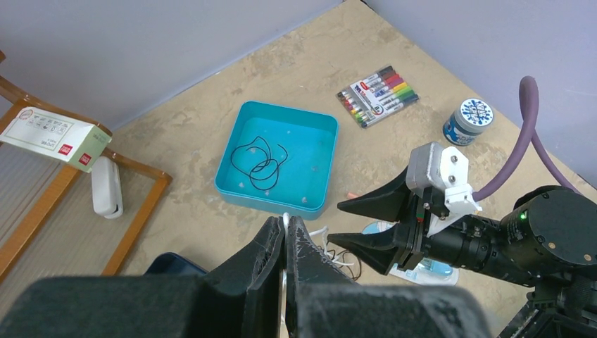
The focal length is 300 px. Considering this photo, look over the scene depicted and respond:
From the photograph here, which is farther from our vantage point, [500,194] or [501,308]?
[500,194]

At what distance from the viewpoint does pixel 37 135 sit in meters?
0.369

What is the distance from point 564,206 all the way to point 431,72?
0.512 metres

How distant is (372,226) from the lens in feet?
1.722

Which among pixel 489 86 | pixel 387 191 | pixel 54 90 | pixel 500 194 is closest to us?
pixel 387 191

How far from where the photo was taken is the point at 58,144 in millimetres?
361

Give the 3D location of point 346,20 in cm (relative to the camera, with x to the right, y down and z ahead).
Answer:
(10.6, -36.5, 72.7)

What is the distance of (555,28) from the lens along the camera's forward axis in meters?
0.500

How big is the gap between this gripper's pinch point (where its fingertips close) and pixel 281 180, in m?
0.409

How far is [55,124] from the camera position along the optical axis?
14.75 inches

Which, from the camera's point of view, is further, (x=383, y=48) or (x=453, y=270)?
(x=383, y=48)

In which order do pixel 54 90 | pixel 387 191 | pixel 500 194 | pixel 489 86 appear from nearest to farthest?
pixel 387 191 → pixel 54 90 → pixel 500 194 → pixel 489 86

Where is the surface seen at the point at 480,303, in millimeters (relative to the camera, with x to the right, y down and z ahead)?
(284, 210, 480)

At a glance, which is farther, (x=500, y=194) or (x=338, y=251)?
(x=500, y=194)

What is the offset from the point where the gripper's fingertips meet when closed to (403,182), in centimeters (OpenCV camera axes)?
(11.2, -1.4, 16.6)

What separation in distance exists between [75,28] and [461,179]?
535 mm

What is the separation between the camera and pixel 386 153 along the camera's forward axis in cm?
58.4

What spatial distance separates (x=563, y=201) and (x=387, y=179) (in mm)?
337

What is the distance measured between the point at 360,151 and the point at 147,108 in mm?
438

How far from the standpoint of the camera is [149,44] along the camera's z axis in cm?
52.1

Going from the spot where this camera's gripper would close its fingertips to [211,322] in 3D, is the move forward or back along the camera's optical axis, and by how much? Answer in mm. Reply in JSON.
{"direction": "back", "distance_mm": 110}

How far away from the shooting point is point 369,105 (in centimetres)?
61.3

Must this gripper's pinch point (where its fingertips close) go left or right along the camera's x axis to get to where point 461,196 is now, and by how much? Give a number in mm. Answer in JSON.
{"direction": "right", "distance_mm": 128}

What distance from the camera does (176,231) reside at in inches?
20.35

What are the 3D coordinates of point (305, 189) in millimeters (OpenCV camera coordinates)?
(4, 32, 549)

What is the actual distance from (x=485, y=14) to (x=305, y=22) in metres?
0.378

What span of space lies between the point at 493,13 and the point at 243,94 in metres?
0.506
